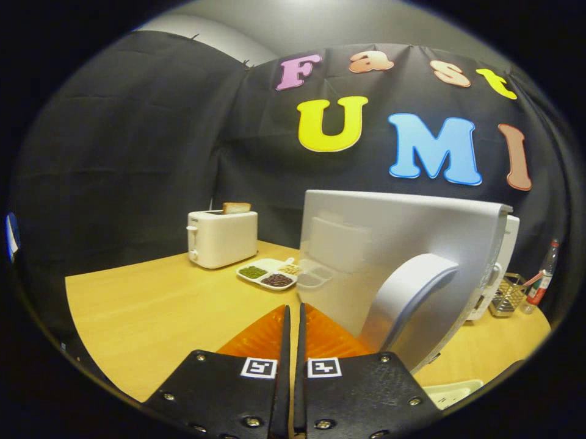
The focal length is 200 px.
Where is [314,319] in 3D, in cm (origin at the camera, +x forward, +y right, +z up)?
(11.3, 1.3, -7.4)

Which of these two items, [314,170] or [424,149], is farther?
[314,170]

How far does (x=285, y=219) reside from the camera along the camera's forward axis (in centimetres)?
78.1

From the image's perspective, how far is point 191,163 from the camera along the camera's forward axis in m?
0.808

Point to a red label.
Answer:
(541, 277)

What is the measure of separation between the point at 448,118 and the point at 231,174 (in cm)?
95.8

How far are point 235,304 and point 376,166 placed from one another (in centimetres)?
61.4

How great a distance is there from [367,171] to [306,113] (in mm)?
403

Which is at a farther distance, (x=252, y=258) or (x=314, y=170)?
(x=314, y=170)

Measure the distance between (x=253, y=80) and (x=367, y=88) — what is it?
26.58 inches

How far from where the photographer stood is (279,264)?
540 mm

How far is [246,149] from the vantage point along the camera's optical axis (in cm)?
86.4

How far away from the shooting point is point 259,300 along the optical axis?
364 millimetres

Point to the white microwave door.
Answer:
(392, 244)

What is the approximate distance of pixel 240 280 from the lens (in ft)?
1.492

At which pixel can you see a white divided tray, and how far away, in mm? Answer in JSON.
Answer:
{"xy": [268, 274], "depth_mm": 472}

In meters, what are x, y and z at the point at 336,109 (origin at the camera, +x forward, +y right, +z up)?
(0.676, 0.167, 0.509)

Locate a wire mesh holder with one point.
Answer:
[508, 295]

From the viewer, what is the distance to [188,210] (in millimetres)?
830

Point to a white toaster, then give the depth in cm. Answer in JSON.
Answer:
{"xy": [222, 238], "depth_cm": 49.2}

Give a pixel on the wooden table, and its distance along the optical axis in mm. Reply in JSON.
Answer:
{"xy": [148, 310], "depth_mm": 260}

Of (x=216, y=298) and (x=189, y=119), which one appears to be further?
(x=189, y=119)

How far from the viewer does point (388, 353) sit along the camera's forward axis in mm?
61
